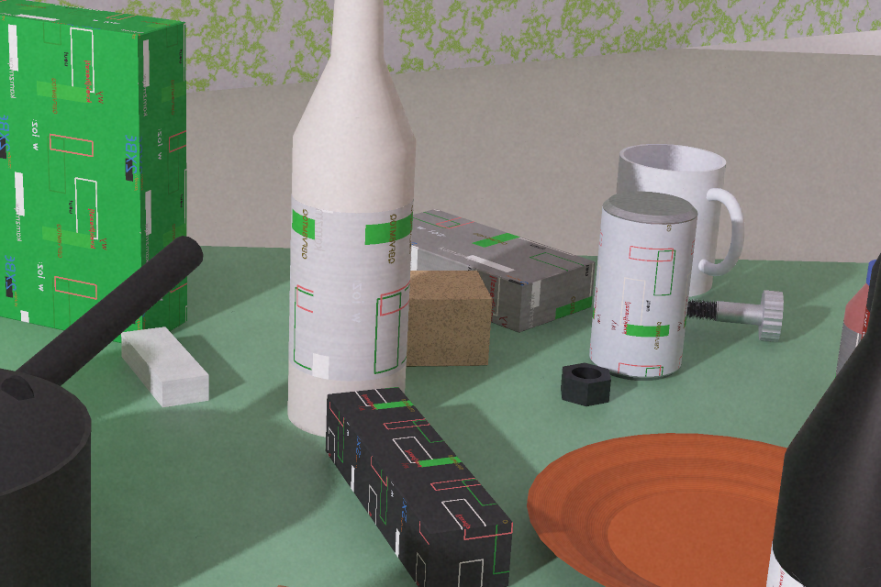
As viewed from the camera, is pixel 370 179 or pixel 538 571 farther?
pixel 370 179

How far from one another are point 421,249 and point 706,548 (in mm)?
435

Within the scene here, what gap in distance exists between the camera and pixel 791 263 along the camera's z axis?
137.9 centimetres

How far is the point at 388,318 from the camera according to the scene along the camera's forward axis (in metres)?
0.985

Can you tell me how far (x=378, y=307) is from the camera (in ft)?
3.207

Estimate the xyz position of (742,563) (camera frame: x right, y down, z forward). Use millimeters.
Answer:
(166, 148, 869)

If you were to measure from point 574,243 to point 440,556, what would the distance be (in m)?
2.566

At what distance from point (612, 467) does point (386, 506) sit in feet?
0.504

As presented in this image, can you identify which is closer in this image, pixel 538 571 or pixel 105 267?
pixel 538 571

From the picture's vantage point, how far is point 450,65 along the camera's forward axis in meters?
4.952

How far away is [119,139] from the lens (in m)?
1.080

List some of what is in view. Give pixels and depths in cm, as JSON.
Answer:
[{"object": "box", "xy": [448, 319], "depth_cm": 111.0}]

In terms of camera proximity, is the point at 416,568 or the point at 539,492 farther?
the point at 539,492

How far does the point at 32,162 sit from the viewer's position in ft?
3.656

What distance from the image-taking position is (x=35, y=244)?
1.135 meters

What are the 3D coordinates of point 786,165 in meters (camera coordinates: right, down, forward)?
(0.887, -0.328, 4.051)

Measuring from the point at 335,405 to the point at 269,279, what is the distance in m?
0.338

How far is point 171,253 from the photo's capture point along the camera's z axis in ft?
3.125
